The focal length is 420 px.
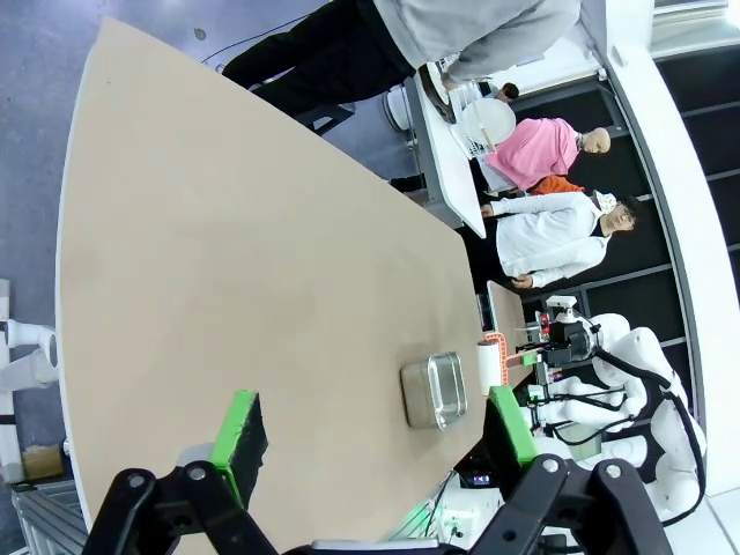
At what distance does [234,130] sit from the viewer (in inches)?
17.41

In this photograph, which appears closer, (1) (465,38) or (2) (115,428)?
(2) (115,428)

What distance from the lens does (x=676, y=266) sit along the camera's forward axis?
351.5 centimetres

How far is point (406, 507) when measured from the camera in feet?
1.943

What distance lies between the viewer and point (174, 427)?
0.295 meters

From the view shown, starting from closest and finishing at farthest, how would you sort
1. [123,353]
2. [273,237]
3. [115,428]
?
[115,428] < [123,353] < [273,237]

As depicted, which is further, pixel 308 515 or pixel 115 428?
pixel 308 515

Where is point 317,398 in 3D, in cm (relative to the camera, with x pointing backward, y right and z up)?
(-47.2, -6.0, -13.2)

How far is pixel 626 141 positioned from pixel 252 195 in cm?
474.2

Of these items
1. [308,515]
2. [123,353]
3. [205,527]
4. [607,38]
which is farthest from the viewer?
[607,38]

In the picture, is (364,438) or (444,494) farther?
(444,494)

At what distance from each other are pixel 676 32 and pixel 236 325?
5466mm

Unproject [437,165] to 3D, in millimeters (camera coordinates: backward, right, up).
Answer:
(-1357, 230, 395)

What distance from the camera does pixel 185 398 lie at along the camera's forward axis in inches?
12.33

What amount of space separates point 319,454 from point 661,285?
4517 millimetres

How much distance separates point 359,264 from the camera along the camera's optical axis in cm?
64.0

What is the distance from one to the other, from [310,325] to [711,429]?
449.2cm

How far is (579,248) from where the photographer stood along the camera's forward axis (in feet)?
6.694

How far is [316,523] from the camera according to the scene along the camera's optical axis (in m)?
0.407

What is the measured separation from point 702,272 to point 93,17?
485.2 centimetres

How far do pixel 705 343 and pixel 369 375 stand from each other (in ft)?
13.740

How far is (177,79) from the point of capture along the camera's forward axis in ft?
1.219

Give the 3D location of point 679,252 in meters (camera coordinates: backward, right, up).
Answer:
(-3.403, 3.119, 0.314)
